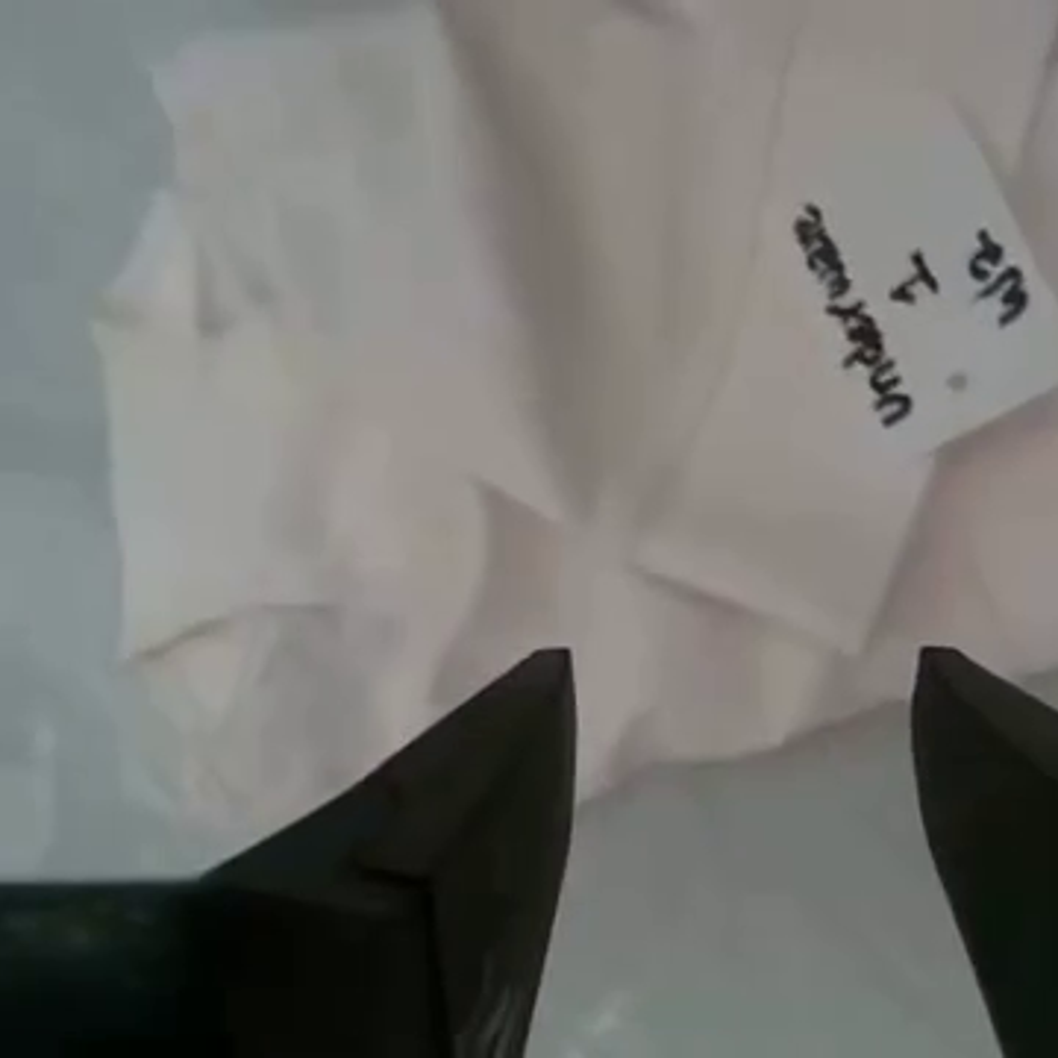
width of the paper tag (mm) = 39
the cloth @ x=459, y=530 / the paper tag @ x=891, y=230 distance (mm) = 99
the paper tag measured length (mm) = 69
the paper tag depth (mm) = 157
